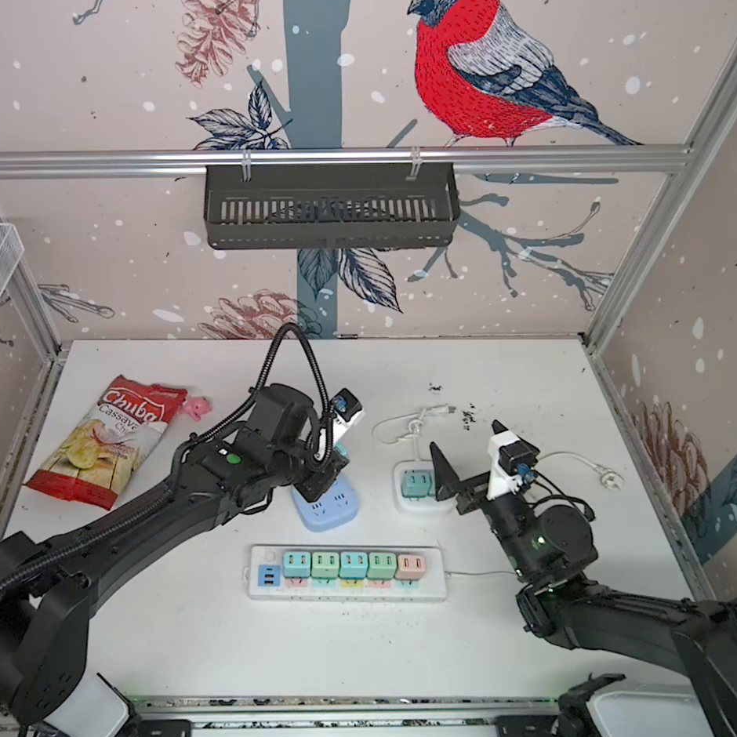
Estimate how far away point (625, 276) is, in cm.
112.1
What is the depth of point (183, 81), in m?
0.881
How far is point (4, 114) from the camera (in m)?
0.907
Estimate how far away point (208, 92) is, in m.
0.891
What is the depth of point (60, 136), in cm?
93.3
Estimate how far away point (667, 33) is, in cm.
82.5
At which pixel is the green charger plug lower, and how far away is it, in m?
(383, 566), 0.839 m
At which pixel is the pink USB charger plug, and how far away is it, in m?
(409, 568), 0.836 m
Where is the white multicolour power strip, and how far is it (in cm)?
(337, 574), 85.6 cm
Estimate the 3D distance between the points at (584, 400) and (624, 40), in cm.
61.9
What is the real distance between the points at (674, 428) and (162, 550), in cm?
93.0
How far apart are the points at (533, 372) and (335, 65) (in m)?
0.706
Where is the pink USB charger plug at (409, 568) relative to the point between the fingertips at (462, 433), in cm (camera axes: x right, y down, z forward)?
-6.9, 19.9, 2.6
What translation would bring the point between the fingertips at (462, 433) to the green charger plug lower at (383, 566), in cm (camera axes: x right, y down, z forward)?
-10.8, 19.7, 3.0
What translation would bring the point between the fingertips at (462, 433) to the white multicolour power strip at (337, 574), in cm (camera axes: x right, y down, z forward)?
-17.4, 21.4, 4.6
